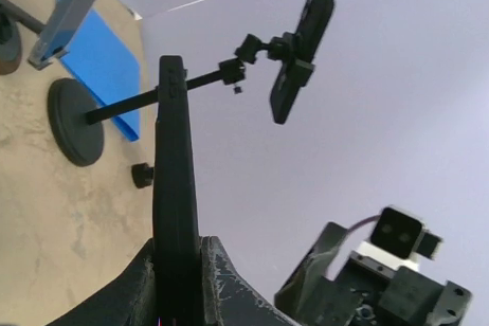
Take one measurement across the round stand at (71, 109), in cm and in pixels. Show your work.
Actual size ≈ 10.7 cm
Endpoints: (63, 79), (87, 165)
Size in the image = √((87 - 63)² + (165 - 79)²) = 89 px
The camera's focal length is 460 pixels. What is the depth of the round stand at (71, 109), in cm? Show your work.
Distance = focal length · actual size / size in the image = 460 · 10.7 / 89 = 55.3 cm
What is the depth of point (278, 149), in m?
0.89
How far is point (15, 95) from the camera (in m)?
0.47
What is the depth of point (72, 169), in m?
0.55
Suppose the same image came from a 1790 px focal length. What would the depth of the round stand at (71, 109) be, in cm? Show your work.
Distance = focal length · actual size / size in the image = 1790 · 10.7 / 89 = 215.2 cm
